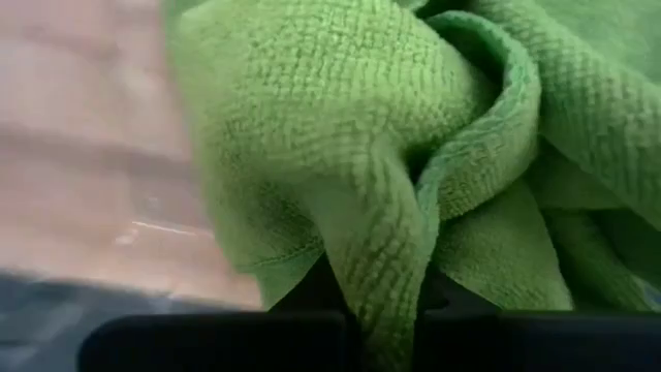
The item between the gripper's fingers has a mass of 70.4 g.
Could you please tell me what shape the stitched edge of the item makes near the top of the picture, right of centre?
A curved, folded-over arc

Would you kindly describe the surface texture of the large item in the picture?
It has a soft, ribbed texture made of rows of small raised loops.

Please give distance of the surface at (38, 83) from the surface at (84, 166). In centimeters, please. Leave out the unit.
4.0

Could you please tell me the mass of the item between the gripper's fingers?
70.4 g

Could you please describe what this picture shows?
A crumpled green towel is seen close up between the black fingers of a gripper, with a blurry pinkish-brown surface on the left.

